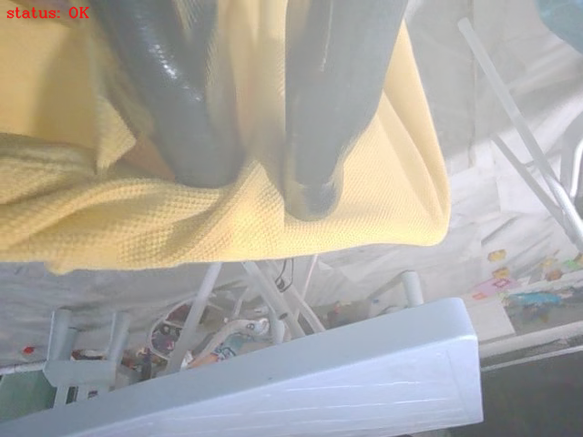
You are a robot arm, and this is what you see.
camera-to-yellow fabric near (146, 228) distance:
73 millimeters
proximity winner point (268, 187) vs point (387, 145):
point (268, 187)
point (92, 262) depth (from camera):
74 millimeters
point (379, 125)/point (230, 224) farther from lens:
point (379, 125)
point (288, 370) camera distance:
411 millimeters
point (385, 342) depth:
382 millimeters
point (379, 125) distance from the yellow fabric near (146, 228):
90 millimeters
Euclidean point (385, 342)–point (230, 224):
348 millimeters
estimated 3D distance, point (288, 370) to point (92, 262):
375 millimeters
